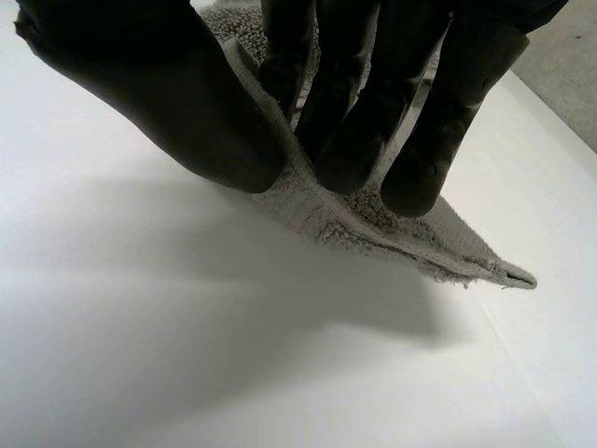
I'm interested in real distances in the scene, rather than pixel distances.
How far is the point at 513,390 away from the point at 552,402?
24 millimetres

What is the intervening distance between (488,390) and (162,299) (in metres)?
0.132

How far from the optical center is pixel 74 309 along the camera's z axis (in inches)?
4.67

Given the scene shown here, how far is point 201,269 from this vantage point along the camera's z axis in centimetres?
13.8

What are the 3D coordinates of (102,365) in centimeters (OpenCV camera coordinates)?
(-6.0, 4.5, 11.2)

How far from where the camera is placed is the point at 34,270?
122 millimetres

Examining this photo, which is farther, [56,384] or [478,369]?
[478,369]

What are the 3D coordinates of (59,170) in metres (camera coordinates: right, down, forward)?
(-0.093, -0.020, 0.144)

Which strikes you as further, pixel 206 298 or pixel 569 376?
pixel 569 376

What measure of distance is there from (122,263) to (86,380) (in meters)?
0.039

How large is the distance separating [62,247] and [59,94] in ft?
0.266

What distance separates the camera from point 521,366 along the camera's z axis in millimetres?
162

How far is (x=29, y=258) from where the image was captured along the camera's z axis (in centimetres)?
12.4

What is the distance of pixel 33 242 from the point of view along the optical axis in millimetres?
127

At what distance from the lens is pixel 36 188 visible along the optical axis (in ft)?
0.455

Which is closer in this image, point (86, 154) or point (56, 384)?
point (56, 384)

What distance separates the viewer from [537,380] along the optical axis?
0.531 feet

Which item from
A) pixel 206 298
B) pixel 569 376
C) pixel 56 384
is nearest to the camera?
pixel 56 384

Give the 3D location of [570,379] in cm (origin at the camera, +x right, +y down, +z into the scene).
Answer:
(13.1, 7.5, 17.3)

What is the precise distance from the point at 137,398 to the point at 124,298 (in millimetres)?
33

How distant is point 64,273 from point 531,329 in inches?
8.12

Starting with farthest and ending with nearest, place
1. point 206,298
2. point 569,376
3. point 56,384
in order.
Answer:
point 569,376 → point 206,298 → point 56,384

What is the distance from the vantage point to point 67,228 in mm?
133
